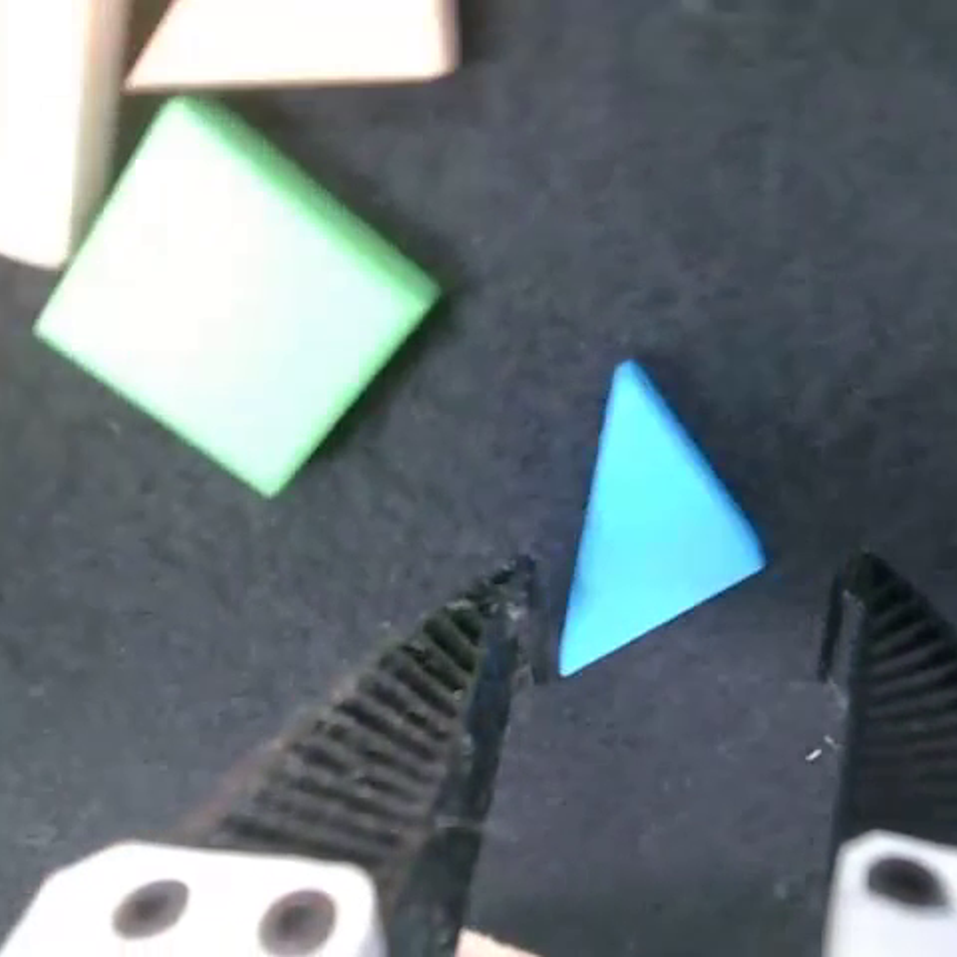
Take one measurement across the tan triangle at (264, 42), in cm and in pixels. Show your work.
Real size ≈ 3.6 cm
Endpoints: (145, 46), (458, 38)
Apparent size = √((458 - 145)² + (46 - 38)²) = 313 px
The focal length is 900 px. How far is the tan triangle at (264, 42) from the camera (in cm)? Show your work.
Distance from the camera = focal length · real size / apparent size = 900 · 3.6 / 313 = 10.4 cm
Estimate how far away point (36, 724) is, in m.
0.17
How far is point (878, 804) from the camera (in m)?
0.09
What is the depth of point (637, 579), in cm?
14.2
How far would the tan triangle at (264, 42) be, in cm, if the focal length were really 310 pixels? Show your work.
Distance from the camera = focal length · real size / apparent size = 310 · 3.6 / 313 = 3.6 cm
